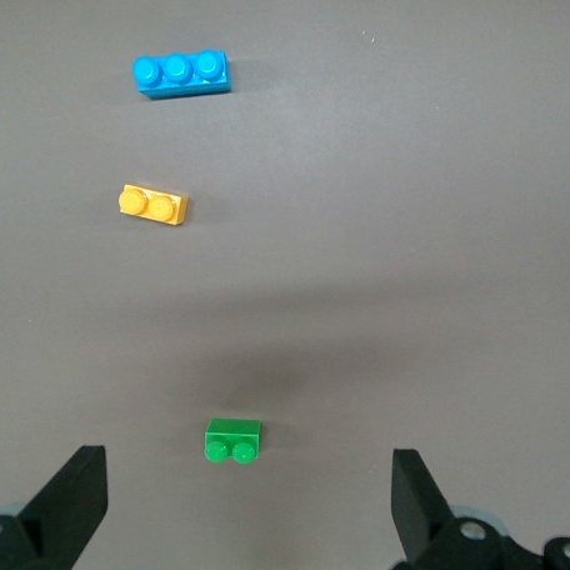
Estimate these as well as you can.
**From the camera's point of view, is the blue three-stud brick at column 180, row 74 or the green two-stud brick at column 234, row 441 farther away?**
green two-stud brick

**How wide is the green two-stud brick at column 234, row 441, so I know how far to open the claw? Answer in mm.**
64

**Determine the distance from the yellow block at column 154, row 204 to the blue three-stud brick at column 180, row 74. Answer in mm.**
134

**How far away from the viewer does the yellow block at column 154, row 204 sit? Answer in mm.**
511

